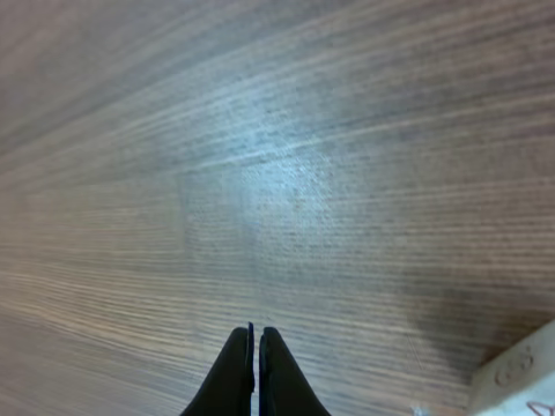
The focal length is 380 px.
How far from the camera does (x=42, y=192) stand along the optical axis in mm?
249

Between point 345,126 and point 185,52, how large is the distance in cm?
8.6

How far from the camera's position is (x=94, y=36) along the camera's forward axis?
203mm

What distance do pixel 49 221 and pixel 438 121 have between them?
0.246m

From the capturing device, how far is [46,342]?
0.265 metres

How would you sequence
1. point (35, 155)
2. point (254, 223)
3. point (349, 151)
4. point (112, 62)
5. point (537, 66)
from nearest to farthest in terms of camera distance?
point (537, 66) → point (349, 151) → point (254, 223) → point (112, 62) → point (35, 155)

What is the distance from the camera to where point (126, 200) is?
7.95 inches

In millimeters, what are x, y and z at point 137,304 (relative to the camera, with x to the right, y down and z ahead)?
(-79, 54, 205)

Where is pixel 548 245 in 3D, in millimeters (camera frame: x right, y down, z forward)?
(75, 10, 108)

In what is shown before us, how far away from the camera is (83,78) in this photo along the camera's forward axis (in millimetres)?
212

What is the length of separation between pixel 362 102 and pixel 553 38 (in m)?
0.053

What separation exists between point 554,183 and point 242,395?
100 mm

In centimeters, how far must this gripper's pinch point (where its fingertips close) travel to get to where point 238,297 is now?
7.4

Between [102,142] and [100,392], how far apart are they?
0.159m

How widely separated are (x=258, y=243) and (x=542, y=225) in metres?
0.097

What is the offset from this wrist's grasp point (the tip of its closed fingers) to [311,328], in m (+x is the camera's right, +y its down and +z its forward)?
(0.019, 0.013, 0.055)

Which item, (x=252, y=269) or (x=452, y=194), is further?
(x=252, y=269)

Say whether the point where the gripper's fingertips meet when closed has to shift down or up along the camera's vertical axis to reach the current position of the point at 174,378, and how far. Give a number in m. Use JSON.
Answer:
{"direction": "down", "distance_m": 0.056}

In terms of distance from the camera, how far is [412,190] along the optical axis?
125 mm

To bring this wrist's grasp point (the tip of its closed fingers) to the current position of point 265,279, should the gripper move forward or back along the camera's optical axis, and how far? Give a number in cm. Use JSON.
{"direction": "forward", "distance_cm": 6.4}

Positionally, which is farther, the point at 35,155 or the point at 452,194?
the point at 35,155

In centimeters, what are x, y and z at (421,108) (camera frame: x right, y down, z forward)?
(4.6, -3.2, 12.1)

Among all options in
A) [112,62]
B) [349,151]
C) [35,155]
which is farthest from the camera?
[35,155]

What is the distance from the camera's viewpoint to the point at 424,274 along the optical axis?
4.96 inches

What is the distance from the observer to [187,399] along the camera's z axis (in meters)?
0.191

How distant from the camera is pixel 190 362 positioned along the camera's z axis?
0.187m

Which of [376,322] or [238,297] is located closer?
[376,322]
